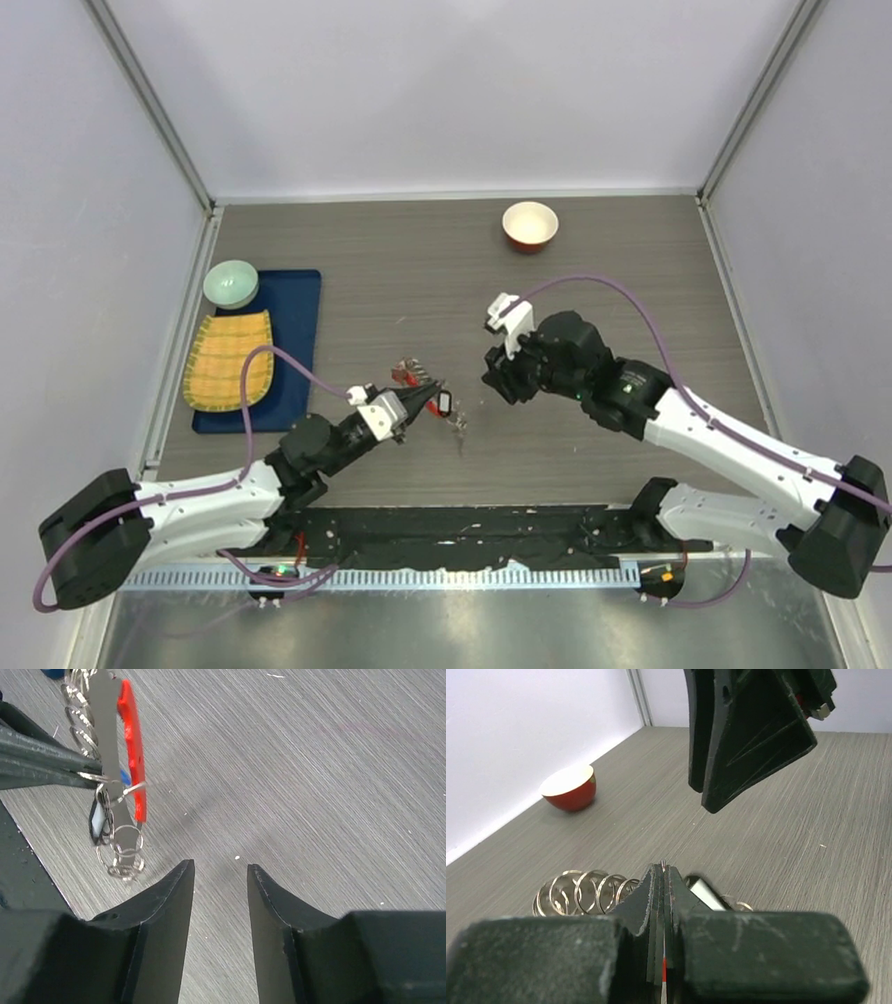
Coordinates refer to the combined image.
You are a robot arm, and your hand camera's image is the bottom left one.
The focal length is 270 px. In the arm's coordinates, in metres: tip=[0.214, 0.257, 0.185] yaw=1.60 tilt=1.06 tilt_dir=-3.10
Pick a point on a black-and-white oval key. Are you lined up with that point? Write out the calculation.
Black-and-white oval key: at (98, 820)
Spot straight below the gripper: (224, 879)
Offset right in the image ≈ -0.073 m
Offset up in the image ≈ 0.029 m
Image right, in the arm's axes = (cos(yaw), sin(yaw)) = (cos(1.60), sin(1.60)) = (-0.029, 1.000)
Image up, in the arm's axes = (-sin(yaw), cos(yaw)) = (-1.000, -0.029)
Move = offset right * image right + offset up * image up = -0.073 * (-0.029, 1.000) + 0.029 * (-1.000, -0.029) = (-0.027, -0.074) m
New position = tip + move = (0.214, 0.257) + (-0.027, -0.074) = (0.187, 0.183) m
Distance to move = sqrt((-0.027)^2 + (-0.074)^2) = 0.079 m
Lined up (within 0.02 m)? 0.079 >= 0.02, so no
